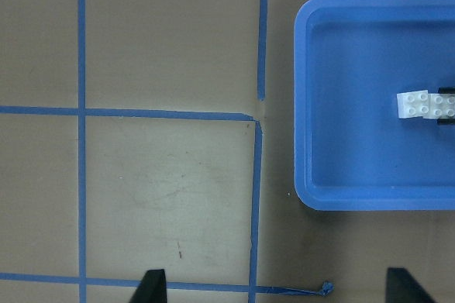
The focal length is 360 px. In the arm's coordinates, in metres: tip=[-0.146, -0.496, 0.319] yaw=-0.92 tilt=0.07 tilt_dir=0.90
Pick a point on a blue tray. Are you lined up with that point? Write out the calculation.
Blue tray: pixel (366, 49)
Going straight down, the gripper lands at: (265, 173)
Gap right in the image ≈ 0.135 m
Gap up in the image ≈ 0.160 m
Image right, in the arm's axes = (cos(yaw), sin(yaw)) = (cos(-0.92), sin(-0.92)) = (0.606, -0.796)
Image up, in the arm's axes = (-sin(yaw), cos(yaw)) = (0.796, 0.606)
Move = gap right · image right + gap up · image up = 0.135 · (0.606, -0.796) + 0.160 · (0.796, 0.606) = (0.209, -0.011) m
New position = tip + move = (-0.146, -0.496) + (0.209, -0.011) = (0.063, -0.507) m
Length of the move = √(0.209² + (-0.011)²) = 0.209 m
Lined up (within 0.02 m)? 0.209 ≥ 0.02, so no
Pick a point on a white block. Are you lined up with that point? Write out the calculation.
White block: pixel (414, 102)
Going straight down, the gripper lands at: (265, 173)
Gap right in the image ≈ 0.188 m
Gap up in the image ≈ 0.089 m
Image right, in the arm's axes = (cos(yaw), sin(yaw)) = (cos(-0.92), sin(-0.92)) = (0.606, -0.796)
Image up, in the arm's axes = (-sin(yaw), cos(yaw)) = (0.796, 0.606)
Move = gap right · image right + gap up · image up = 0.188 · (0.606, -0.796) + 0.089 · (0.796, 0.606) = (0.185, -0.096) m
New position = tip + move = (-0.146, -0.496) + (0.185, -0.096) = (0.039, -0.592) m
Length of the move = √(0.185² + (-0.096)²) = 0.208 m
Lined up (within 0.02 m)? 0.208 ≥ 0.02, so no
